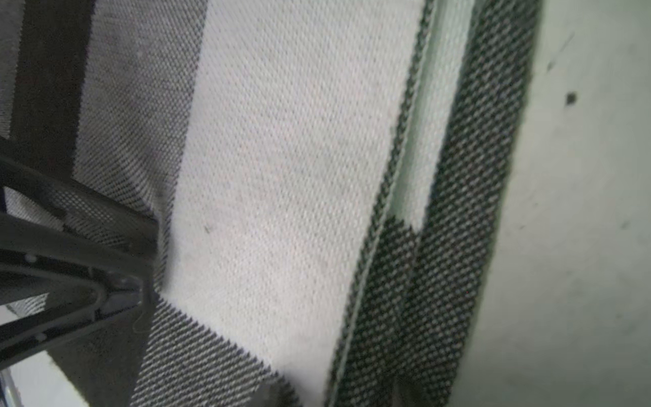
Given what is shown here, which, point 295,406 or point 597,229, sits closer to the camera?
point 597,229

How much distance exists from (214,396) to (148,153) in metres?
0.084

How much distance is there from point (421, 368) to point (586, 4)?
8.5 cm

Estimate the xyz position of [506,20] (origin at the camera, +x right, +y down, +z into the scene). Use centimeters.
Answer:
(4.1, -3.9, 8.0)

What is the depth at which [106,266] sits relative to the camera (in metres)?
0.107

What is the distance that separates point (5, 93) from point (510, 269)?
25.6cm

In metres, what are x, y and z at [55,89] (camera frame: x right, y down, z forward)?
(-0.132, -0.052, 0.155)

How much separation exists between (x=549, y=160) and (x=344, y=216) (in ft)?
0.156

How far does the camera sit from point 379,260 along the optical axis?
0.088 meters

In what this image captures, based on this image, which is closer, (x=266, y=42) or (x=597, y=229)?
(x=597, y=229)

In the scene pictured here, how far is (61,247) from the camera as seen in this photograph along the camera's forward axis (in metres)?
0.099

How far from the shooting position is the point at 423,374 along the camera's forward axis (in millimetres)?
89

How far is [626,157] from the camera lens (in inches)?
2.93

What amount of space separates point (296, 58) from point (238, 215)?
4.7 cm

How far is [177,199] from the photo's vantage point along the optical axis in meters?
0.118

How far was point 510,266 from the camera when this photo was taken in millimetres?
83

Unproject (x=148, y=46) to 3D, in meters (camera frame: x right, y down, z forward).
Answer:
(-0.067, -0.056, 0.123)

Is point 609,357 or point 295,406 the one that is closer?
point 609,357

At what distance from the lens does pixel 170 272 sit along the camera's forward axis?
12.3 centimetres

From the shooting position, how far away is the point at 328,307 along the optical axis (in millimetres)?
94

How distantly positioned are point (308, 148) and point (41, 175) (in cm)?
10.2
